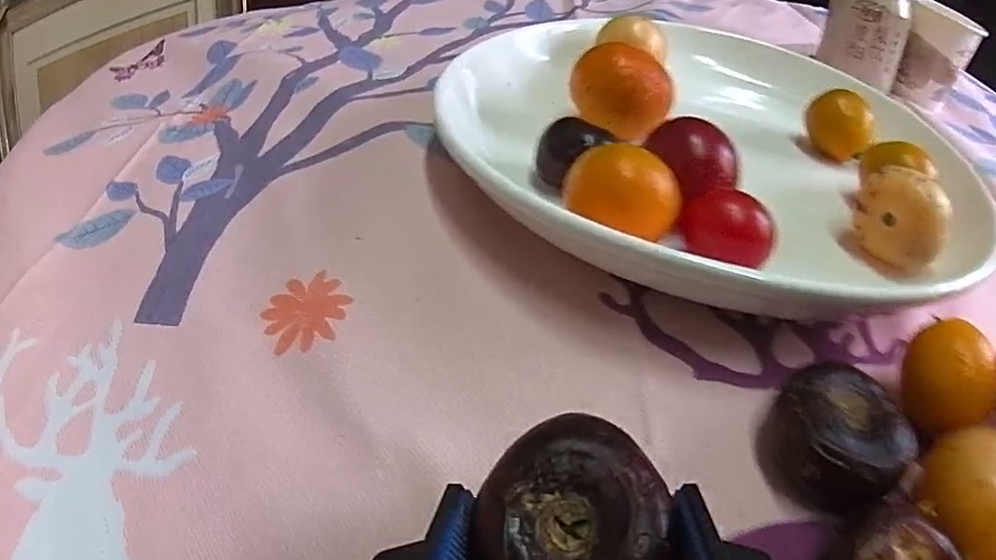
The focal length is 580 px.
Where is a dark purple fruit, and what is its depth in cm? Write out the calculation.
Position in the image: (566, 140)
Edges: (536, 173), (591, 124)
Size in pixels = √((591 − 536)² + (173 − 124)²) = 74 px
Actual size ≈ 2.7 cm
Distance = focal length × actual size ÷ size in pixels = 580 × 2.7 ÷ 74 = 21.2 cm
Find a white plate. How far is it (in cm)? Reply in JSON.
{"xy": [503, 89], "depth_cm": 25.3}
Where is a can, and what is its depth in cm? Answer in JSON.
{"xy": [868, 25], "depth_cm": 32.4}
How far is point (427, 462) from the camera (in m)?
0.145
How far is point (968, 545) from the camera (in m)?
0.120
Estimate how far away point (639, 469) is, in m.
0.114
